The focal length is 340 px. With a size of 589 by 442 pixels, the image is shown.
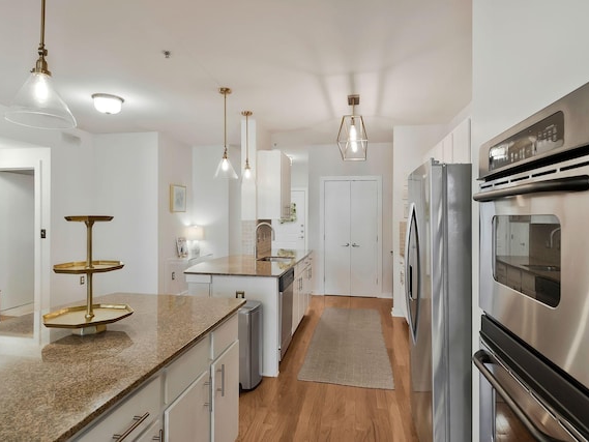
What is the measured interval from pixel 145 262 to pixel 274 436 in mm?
3659

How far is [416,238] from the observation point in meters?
1.96

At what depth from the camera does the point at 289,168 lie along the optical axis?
4.74 metres

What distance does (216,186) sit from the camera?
19.1ft

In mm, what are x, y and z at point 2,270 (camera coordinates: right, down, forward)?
(-4257, 725, 4852)

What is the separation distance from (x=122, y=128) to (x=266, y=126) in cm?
207

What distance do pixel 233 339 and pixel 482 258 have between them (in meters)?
1.28

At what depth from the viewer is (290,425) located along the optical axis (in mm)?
2209

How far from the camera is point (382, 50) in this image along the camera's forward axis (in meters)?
2.51

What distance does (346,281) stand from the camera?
230 inches

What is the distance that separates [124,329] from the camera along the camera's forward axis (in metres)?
1.40

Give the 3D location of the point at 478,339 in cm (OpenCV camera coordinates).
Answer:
(76, 49, 141)

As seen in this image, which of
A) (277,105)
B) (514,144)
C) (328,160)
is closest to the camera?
(514,144)

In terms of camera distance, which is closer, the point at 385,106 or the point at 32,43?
the point at 32,43

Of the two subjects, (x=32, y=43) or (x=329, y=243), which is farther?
(x=329, y=243)

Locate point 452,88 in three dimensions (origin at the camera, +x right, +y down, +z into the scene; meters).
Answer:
(1.53, -1.28, 3.30)

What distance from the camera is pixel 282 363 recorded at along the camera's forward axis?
3125 millimetres

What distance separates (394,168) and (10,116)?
4188mm

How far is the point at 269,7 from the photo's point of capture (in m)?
2.00

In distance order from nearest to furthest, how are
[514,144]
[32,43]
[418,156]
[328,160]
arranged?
[514,144], [32,43], [418,156], [328,160]

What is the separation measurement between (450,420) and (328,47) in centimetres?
240

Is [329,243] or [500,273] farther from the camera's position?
[329,243]

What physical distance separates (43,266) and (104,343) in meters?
3.99
